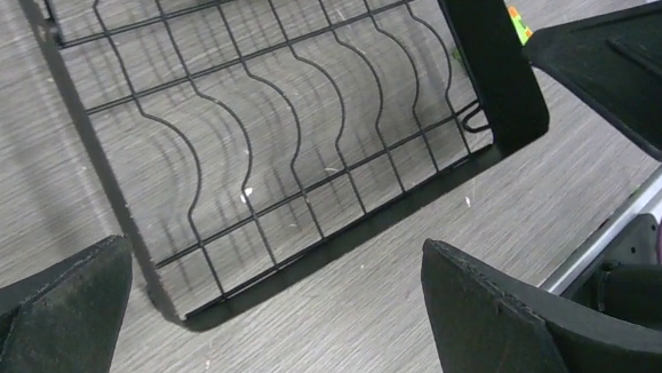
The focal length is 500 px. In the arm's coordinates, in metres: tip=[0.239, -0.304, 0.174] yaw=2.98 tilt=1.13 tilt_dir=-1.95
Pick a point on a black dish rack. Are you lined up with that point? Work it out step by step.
Black dish rack: pixel (281, 112)
Where the gripper would land if lowered straight down: (168, 271)
Offset right in the image: about 0.068 m
Offset up in the image: about 0.105 m
Image right, in the arm's axes = (cos(yaw), sin(yaw)) = (cos(2.98), sin(2.98)) = (-0.987, 0.161)
Image up, in the arm's axes = (-sin(yaw), cos(yaw)) = (-0.161, -0.987)
Move = offset right * image right + offset up * image up = 0.068 * (-0.987, 0.161) + 0.105 * (-0.161, -0.987) = (-0.084, -0.093) m
Goal = tip + move = (0.239, -0.304) + (-0.084, -0.093) = (0.155, -0.397) m
Length of the move = sqrt((-0.084)^2 + (-0.093)^2) = 0.125 m
Lined up (within 0.02 m)? 0.125 >= 0.02, so no
